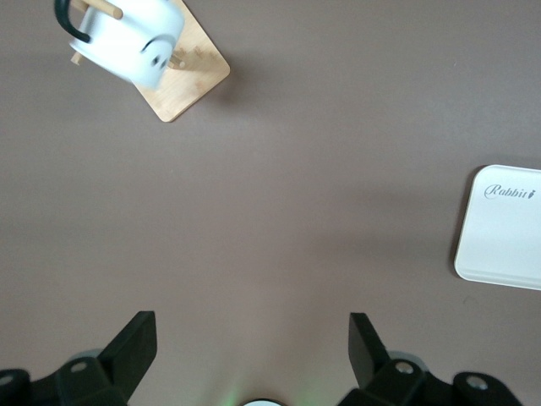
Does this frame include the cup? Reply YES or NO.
YES
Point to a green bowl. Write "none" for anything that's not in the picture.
none
